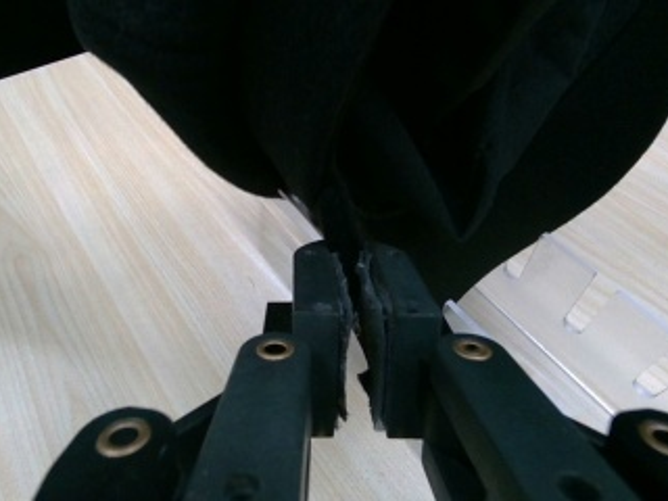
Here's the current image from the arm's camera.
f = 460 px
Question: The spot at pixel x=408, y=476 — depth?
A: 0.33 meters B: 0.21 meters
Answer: B

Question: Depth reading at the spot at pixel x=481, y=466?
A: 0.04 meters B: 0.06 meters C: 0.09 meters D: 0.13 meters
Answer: B

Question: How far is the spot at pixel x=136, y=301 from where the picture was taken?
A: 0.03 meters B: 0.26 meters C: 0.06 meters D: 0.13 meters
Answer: B

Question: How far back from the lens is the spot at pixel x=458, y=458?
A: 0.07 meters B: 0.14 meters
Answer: A

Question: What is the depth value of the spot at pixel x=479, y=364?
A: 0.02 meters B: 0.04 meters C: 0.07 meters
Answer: C

